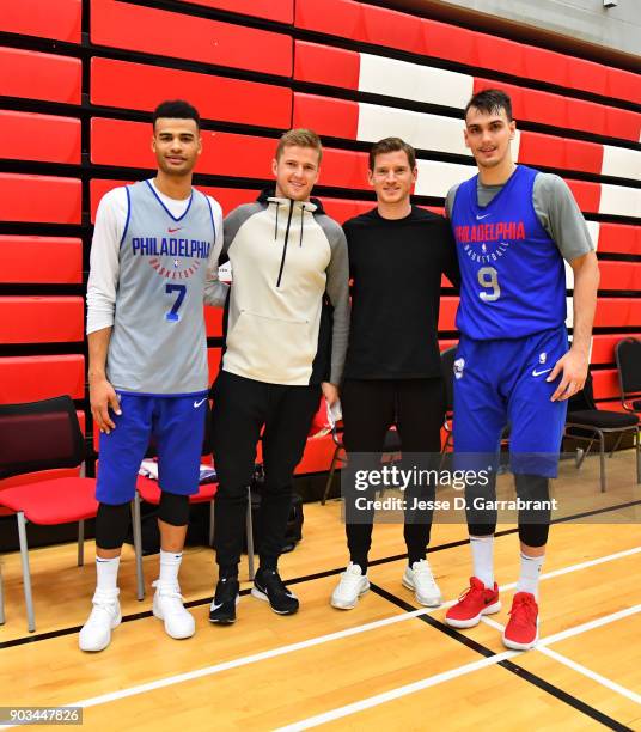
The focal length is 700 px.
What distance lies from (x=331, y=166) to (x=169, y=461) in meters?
2.39

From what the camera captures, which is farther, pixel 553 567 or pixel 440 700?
pixel 553 567

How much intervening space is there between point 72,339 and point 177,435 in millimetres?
1277

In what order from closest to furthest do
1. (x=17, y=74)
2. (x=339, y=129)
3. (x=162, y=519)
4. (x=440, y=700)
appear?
(x=440, y=700) < (x=162, y=519) < (x=17, y=74) < (x=339, y=129)

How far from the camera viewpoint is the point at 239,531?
2.73m

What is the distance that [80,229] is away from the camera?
3.60m

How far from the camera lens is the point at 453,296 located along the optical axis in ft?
16.4

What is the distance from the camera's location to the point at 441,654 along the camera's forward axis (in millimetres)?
2539

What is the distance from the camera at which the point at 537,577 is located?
266 centimetres

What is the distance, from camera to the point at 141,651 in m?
2.50

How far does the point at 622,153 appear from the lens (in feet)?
19.0

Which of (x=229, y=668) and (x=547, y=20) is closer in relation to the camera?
(x=229, y=668)

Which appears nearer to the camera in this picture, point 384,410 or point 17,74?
point 384,410

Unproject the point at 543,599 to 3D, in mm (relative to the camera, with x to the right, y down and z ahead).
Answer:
(965, 1011, 3031)

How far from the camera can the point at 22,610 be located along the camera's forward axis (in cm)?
284

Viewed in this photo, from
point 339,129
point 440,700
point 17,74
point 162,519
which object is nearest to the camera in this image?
point 440,700

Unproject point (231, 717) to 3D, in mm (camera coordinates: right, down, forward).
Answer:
(-270, 1065, 2127)

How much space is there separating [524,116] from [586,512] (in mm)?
2897

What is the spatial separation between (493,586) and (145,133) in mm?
2778

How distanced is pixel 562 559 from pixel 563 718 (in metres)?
1.43

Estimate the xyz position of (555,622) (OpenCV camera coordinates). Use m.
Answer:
(0.95, 1.03, 2.82)

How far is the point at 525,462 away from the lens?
2.55 m

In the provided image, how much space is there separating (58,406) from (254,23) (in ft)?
7.95
